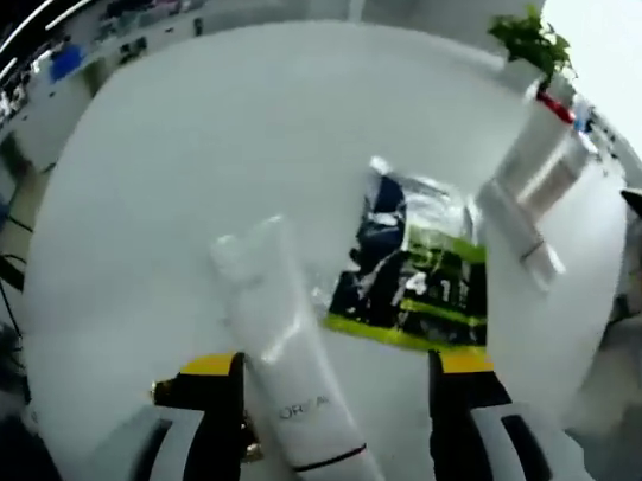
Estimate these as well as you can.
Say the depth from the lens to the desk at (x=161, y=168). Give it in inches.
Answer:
About 8.6 inches.
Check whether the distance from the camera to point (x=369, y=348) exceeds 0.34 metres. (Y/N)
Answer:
N.
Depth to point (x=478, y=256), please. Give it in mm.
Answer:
About 182 millimetres.
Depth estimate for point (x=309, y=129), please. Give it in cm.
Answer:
About 25.7 centimetres.
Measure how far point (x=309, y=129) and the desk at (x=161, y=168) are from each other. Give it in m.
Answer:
About 0.164 metres.
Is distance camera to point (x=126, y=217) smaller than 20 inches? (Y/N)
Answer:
Y.
